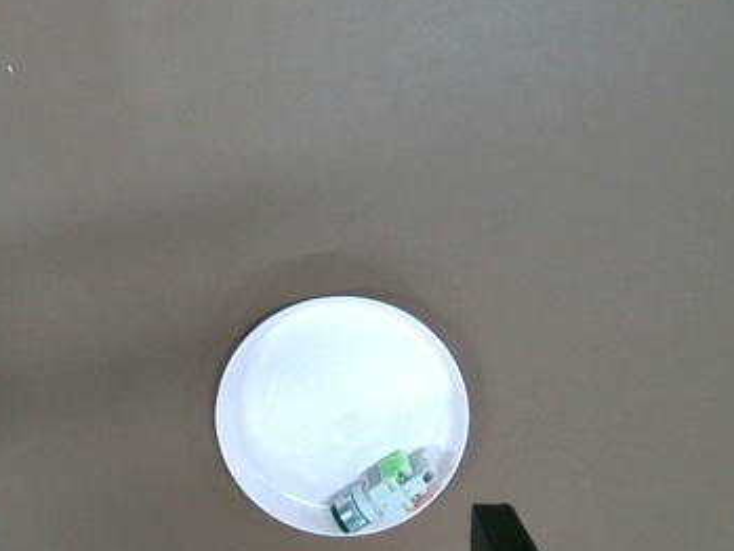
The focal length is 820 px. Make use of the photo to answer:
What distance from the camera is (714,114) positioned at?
1.934 feet

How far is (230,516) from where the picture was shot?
63.1 centimetres

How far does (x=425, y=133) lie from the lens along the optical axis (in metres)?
0.579

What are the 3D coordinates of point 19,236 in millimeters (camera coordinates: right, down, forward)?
(-255, -28, 575)

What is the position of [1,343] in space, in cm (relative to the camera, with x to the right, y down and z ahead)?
(-27.5, 5.2, 59.1)

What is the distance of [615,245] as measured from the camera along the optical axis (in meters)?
0.605

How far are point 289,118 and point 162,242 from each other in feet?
0.422

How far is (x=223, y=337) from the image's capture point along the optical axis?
23.66 inches

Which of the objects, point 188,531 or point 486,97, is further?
point 188,531

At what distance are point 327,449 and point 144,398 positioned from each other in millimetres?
143

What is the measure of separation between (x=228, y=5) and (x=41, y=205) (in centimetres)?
19.8

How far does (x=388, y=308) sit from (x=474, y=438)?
0.124 metres

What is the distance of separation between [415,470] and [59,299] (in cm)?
29.0

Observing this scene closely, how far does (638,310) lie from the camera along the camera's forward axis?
0.616 meters

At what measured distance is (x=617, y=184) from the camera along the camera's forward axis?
596mm

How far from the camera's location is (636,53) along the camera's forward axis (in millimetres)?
577

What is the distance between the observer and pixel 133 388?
1.984ft

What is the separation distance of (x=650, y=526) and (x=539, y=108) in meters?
0.331

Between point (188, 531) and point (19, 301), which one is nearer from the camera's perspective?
point (19, 301)

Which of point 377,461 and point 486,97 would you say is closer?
point 486,97

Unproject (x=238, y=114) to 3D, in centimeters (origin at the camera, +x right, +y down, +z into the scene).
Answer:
(-9.1, -11.4, 56.8)
